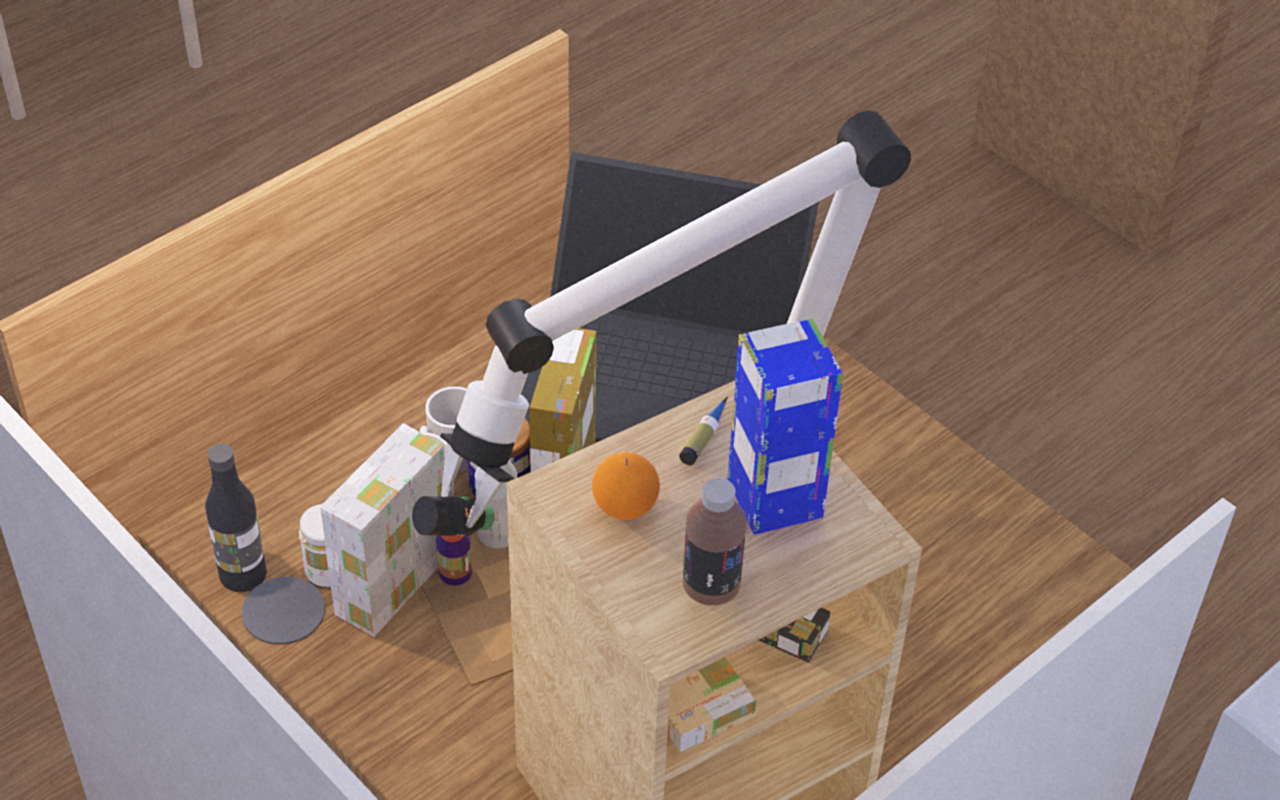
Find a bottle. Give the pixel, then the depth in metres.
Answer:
(714, 545), 1.918 metres

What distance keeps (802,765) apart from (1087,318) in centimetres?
188.9

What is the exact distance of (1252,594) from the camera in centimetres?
349.7

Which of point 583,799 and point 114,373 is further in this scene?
point 114,373

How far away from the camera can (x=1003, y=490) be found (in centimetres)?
276.7

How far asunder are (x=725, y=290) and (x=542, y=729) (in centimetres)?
83.6

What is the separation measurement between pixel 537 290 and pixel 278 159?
3.267 ft

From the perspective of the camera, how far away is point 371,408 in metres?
2.841

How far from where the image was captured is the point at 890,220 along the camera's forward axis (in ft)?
13.486

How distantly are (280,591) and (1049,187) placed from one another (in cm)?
211.9

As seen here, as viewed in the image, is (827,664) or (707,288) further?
(707,288)

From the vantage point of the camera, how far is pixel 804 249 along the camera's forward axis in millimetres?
2892

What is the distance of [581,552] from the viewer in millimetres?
2024

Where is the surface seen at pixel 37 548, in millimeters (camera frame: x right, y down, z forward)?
(-699, 172, 2419)

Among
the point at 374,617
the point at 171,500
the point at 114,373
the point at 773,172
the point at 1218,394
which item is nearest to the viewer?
the point at 374,617

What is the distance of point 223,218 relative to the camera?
281.7cm

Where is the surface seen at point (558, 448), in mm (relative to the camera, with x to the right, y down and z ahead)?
(-101, 60, 2595)

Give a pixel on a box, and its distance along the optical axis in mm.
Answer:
(783,425), 1934 mm

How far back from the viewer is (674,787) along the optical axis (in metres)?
2.234
